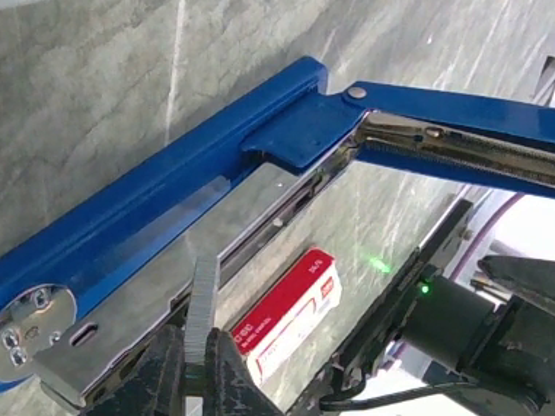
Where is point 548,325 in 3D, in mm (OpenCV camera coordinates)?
(190, 83, 452)

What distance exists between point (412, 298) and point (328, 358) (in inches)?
3.80

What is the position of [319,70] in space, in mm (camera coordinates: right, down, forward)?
(14, -46, 221)

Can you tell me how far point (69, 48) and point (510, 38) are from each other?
37.3 centimetres

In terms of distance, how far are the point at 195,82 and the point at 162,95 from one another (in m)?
0.013

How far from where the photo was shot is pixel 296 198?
195 mm

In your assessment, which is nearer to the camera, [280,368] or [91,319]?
[91,319]

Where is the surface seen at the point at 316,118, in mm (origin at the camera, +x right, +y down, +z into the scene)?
(12, -29, 212)

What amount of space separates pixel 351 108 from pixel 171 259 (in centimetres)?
8.5

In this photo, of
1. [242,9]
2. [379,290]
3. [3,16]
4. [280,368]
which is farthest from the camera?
[379,290]

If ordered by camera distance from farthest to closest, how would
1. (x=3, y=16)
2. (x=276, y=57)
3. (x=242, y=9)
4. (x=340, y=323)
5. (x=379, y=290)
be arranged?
(x=379, y=290)
(x=340, y=323)
(x=276, y=57)
(x=242, y=9)
(x=3, y=16)

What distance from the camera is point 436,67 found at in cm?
34.1

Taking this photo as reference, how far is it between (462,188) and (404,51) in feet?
0.890

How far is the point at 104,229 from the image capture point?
15.9 cm

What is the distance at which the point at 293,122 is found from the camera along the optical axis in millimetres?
209

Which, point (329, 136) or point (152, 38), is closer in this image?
point (152, 38)

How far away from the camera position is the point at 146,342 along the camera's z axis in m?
0.151

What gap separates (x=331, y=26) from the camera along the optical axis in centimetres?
22.9

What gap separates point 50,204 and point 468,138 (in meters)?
0.132

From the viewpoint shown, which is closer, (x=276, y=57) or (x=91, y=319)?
(x=91, y=319)

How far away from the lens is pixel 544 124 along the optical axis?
0.682 feet

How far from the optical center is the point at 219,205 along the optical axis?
18.2 centimetres

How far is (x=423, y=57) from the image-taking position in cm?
31.9
